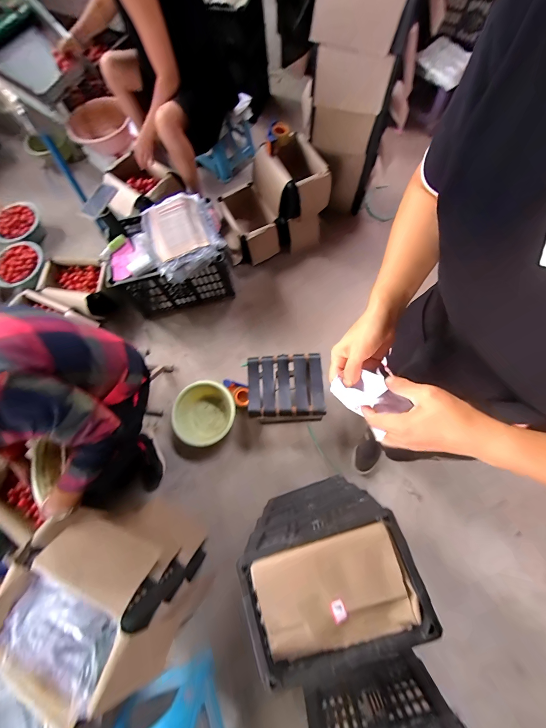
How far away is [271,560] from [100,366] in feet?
2.125

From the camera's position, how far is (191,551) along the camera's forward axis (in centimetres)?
105.4

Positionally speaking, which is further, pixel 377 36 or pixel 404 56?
pixel 404 56

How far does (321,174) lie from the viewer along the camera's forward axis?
116.8 centimetres

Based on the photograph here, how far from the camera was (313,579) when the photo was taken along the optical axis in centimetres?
49.0

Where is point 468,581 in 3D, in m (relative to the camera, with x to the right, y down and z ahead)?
(0.741, 0.823, 1.036)

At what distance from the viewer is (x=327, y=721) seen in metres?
0.599

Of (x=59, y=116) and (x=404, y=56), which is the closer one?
(x=404, y=56)

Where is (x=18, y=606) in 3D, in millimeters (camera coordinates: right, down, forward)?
(-605, 577, 650)

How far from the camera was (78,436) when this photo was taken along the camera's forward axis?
645 millimetres

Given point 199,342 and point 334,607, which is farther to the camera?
point 199,342

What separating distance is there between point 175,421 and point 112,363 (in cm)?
44.4

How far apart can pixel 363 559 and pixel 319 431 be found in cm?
70.5

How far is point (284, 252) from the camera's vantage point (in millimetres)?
1472

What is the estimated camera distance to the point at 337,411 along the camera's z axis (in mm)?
1193

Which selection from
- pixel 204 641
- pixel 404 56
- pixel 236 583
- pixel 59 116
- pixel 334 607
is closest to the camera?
pixel 334 607

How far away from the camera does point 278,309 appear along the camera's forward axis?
1363 mm

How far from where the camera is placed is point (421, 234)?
1.161ft

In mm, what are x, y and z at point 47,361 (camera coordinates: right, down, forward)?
(-514, -6, 625)

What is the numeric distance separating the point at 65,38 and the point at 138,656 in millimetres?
2416

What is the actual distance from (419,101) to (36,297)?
223.4 cm

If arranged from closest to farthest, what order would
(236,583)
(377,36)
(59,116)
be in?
(377,36)
(236,583)
(59,116)

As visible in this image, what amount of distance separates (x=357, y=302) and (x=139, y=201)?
1.183 metres
